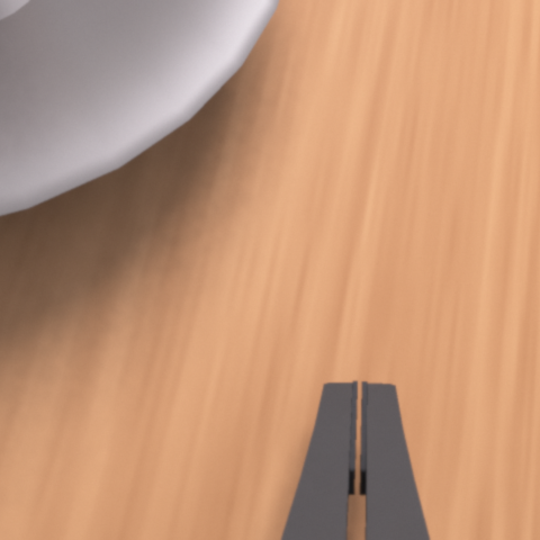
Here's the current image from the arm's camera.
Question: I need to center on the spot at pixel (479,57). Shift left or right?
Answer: Right.

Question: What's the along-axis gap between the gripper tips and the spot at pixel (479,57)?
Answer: Around 2.7 in.

